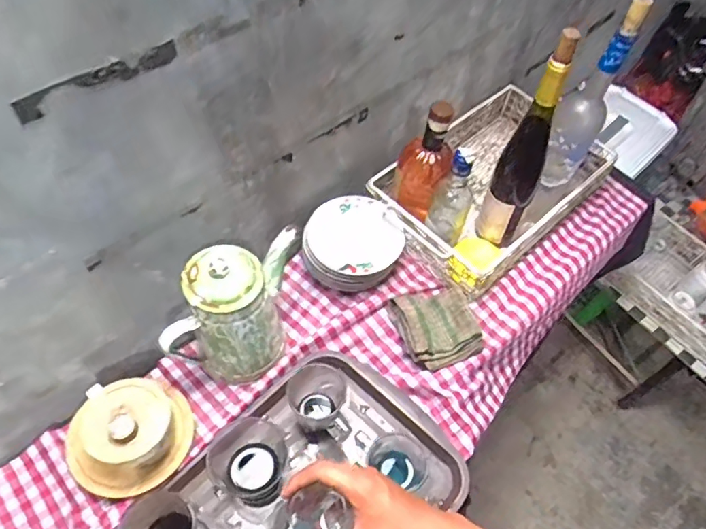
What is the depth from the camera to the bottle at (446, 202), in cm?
77.2
